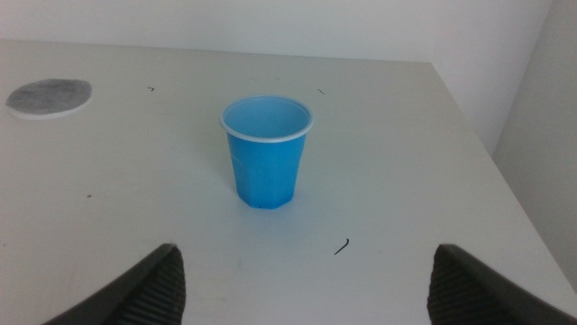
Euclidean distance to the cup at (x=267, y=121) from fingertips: 0.238 m
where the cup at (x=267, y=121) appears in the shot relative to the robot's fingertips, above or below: above
